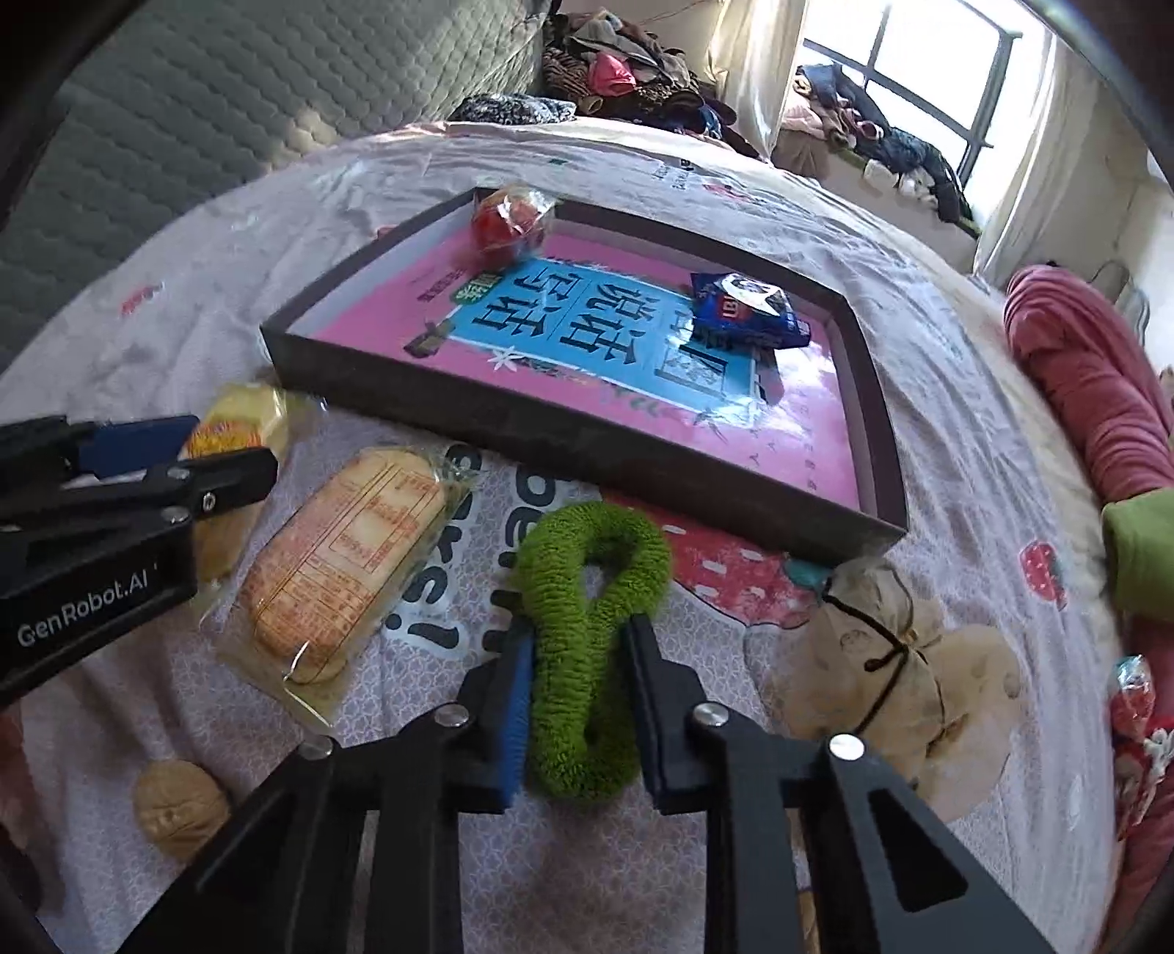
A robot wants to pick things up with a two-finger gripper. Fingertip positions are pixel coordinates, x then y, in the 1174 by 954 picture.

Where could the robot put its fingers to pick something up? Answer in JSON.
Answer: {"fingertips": [[317, 479], [458, 613]]}

